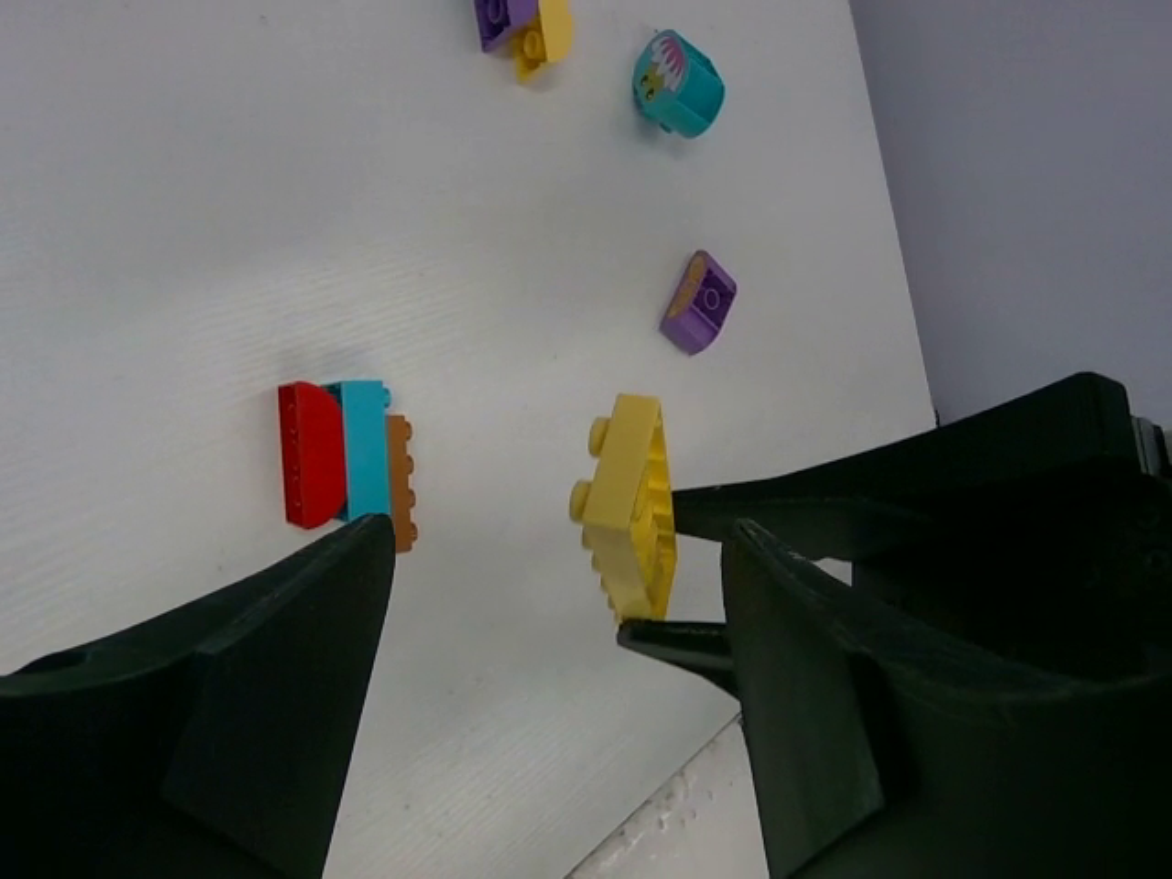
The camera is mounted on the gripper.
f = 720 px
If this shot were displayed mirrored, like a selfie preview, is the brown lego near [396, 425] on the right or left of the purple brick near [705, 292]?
right
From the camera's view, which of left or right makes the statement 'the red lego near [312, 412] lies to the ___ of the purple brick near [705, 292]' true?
left
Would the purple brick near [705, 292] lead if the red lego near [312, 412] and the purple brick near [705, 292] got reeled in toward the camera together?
no
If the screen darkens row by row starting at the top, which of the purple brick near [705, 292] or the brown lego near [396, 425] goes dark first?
the purple brick
